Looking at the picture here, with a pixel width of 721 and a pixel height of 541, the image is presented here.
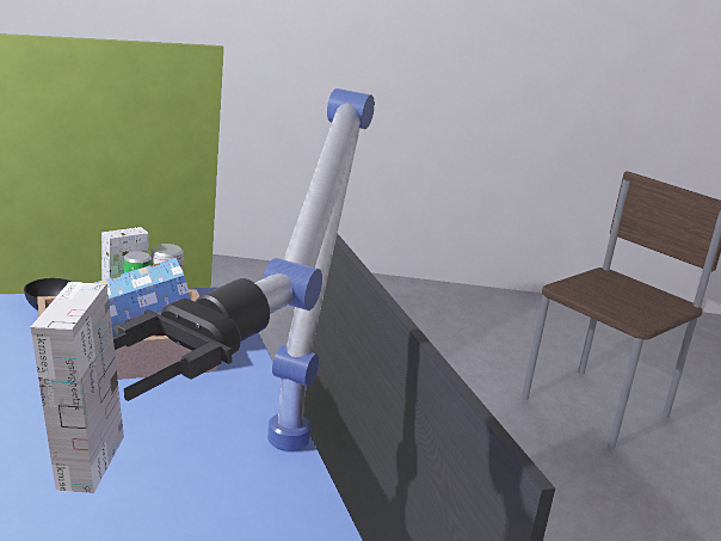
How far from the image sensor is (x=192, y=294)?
1.735 metres

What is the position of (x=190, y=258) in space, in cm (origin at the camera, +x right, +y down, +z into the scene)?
(-43.5, -3.1, 225.5)

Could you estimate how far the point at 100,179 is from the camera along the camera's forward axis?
209.9 cm

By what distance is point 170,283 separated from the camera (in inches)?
61.15

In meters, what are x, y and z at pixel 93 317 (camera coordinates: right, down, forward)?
(-0.249, 0.043, 0.820)

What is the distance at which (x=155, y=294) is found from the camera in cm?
155.3

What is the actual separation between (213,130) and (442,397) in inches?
40.92

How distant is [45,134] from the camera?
2.015 m

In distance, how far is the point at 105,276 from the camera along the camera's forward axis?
1754 mm

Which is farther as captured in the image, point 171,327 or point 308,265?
point 308,265

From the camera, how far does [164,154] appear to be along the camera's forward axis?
2126mm

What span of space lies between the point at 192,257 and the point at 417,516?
1.022m

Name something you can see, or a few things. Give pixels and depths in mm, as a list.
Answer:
- box (79, 385): 794 mm

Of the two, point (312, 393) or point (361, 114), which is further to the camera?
point (312, 393)

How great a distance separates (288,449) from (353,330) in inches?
16.37

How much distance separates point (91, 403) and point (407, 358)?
774 millimetres

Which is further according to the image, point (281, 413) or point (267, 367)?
point (267, 367)

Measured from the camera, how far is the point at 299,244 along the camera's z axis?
108.9 cm
